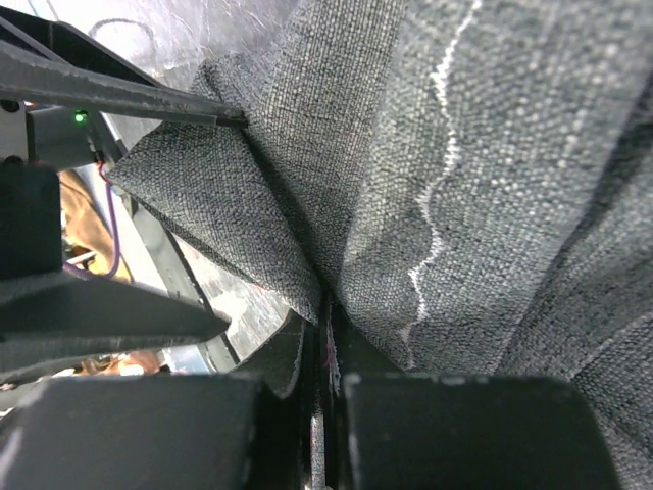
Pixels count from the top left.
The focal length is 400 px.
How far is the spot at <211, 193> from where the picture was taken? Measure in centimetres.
The camera is 11 cm from the spot at <211, 193>.
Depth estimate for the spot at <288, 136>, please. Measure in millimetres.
105 mm, roughly.
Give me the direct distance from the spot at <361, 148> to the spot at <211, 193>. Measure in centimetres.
Best guess: 4 cm.
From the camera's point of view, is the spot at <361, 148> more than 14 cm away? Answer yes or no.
No
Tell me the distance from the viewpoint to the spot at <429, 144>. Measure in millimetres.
That's 68 mm.
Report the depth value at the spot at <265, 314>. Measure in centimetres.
Its depth is about 23 cm.
